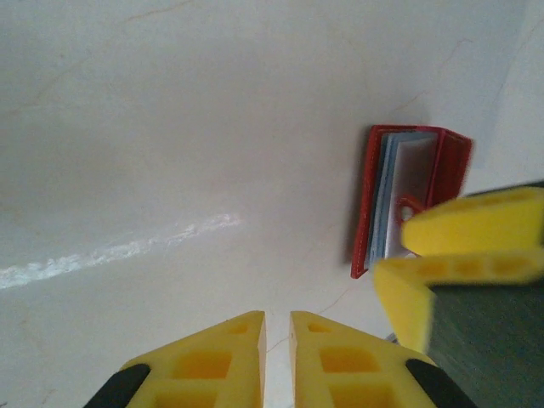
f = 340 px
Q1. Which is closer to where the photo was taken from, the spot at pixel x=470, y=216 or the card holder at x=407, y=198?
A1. spot at pixel x=470, y=216

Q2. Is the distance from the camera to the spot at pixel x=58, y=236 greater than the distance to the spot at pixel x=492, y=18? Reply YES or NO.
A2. NO

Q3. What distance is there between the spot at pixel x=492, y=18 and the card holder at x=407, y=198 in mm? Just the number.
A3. 170

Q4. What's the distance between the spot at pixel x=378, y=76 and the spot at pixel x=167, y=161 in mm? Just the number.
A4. 137

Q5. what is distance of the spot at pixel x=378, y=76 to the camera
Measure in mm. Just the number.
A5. 199

